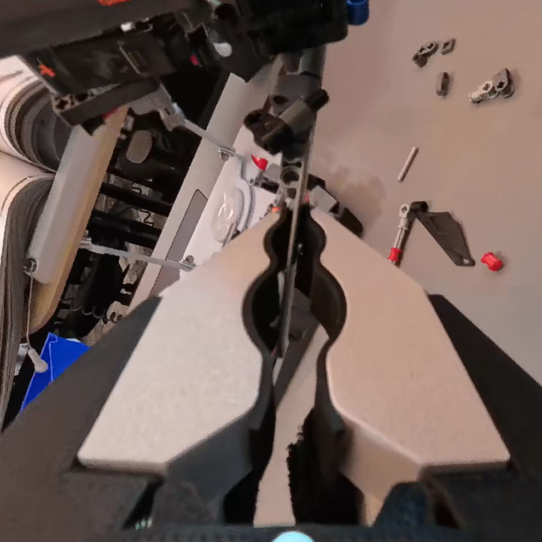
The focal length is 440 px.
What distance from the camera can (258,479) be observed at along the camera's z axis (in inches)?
13.27

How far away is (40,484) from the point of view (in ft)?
0.209

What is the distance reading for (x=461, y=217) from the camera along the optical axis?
247 millimetres

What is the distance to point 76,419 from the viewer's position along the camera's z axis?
0.236 ft

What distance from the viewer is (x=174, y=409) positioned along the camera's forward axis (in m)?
0.072

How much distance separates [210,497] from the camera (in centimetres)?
7.4

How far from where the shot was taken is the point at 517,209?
22.0cm

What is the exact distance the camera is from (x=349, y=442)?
6.9 centimetres

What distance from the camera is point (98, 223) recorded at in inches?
83.23

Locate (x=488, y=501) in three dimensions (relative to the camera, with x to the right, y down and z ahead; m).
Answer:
(0.029, 0.031, 0.058)

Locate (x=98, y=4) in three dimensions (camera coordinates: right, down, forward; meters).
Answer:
(-0.044, -0.070, 0.116)

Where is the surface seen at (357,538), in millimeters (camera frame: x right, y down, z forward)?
(10, 31, 52)
